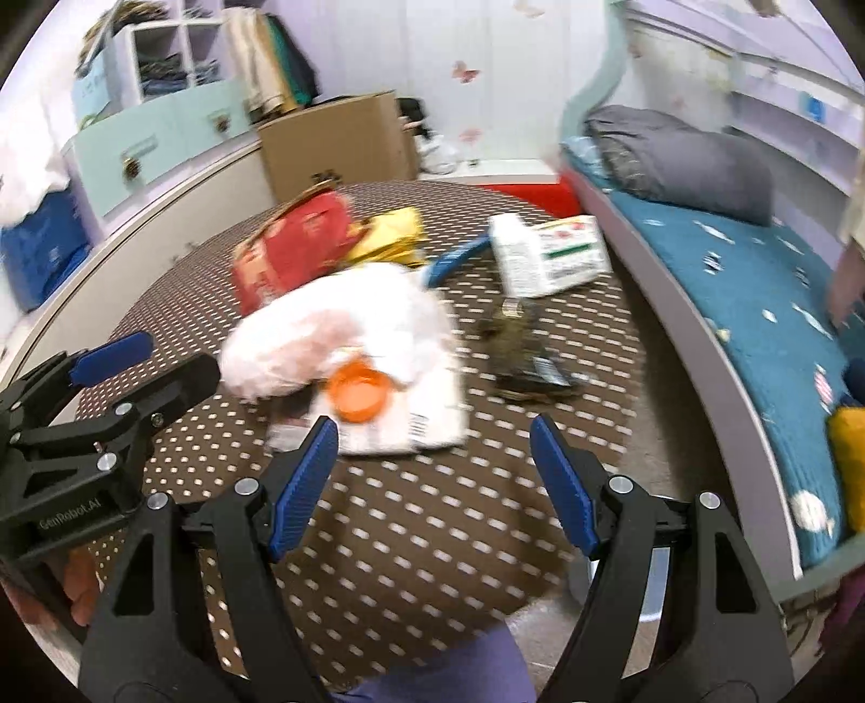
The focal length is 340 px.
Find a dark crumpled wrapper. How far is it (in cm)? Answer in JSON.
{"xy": [525, 352], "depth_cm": 17.2}
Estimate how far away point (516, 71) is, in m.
1.226
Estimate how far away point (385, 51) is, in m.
1.177
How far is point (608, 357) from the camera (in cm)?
18.3
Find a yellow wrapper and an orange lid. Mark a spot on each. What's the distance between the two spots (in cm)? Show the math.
Yellow wrapper: pixel (388, 235), depth: about 24.5 cm
Orange lid: pixel (359, 392), depth: about 15.9 cm
Difference across the image: about 10.3 cm
Depth difference = 24.5 - 15.9 = 8.6 cm
Distance = sqrt(difference across the image^2 + depth difference^2) = sqrt(10.3^2 + 8.6^2) = 13.4 cm
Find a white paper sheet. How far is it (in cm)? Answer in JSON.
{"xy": [426, 416], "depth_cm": 15.4}
